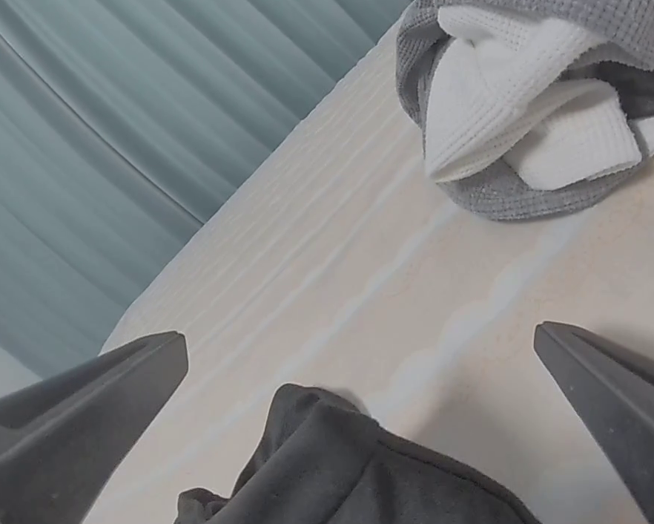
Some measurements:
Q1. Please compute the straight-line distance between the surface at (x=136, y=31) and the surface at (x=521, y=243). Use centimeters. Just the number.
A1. 153.5

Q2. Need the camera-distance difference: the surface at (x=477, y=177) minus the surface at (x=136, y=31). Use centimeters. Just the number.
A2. -101.0

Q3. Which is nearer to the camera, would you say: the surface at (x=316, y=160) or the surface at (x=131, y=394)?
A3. surface at (x=131, y=394)

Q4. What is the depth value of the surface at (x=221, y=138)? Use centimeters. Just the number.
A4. 141.0

